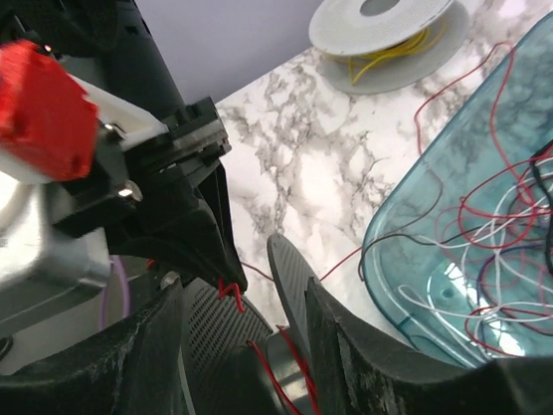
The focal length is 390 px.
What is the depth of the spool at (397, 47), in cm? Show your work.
Actual size ≈ 18.3 cm
Opposite edges: (315, 47), (460, 47)
Size in the image = 460 - 315 = 145 px
Depth = focal length * actual size / size in the image = 390 * 18.3 / 145 = 49.2 cm
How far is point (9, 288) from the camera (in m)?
0.082
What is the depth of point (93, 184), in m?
0.084
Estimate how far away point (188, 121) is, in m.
0.137
